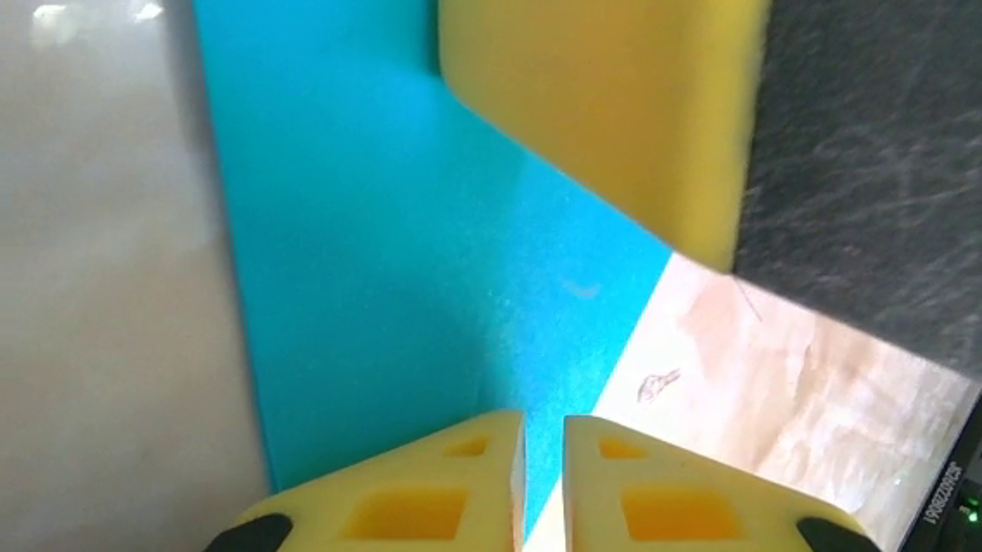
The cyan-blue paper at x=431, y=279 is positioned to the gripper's left.
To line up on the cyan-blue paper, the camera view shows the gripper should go up.
